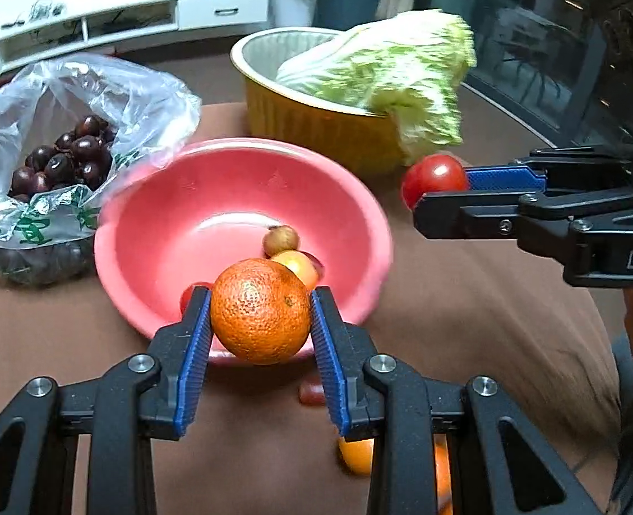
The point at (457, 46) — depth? Approx. 243 millimetres
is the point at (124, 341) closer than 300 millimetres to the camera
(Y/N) Y
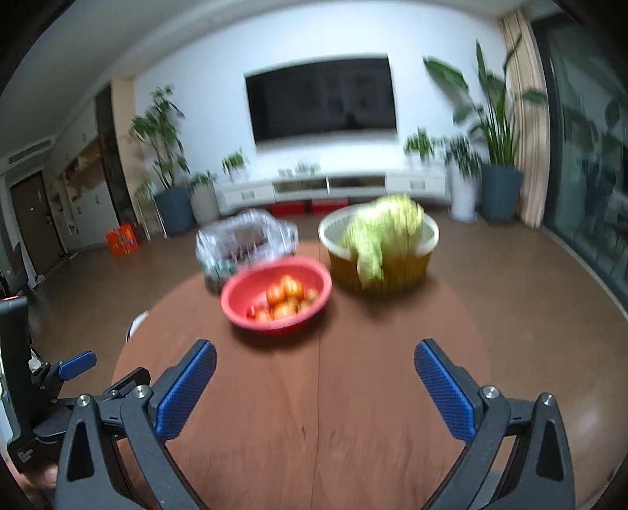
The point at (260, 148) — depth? Approx. 2106 millimetres
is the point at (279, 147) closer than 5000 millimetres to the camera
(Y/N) Y
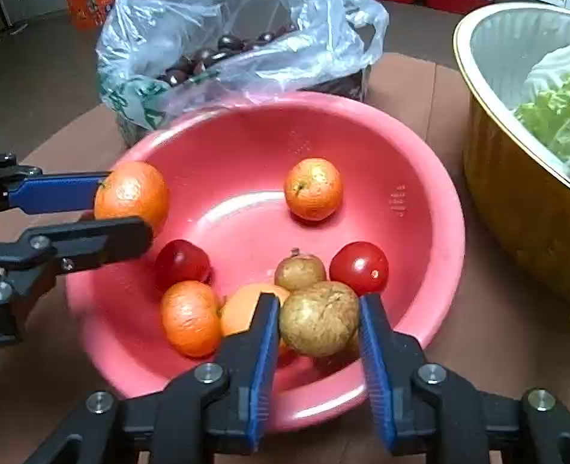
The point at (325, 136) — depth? Approx. 226 millimetres
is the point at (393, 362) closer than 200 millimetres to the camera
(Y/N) Y
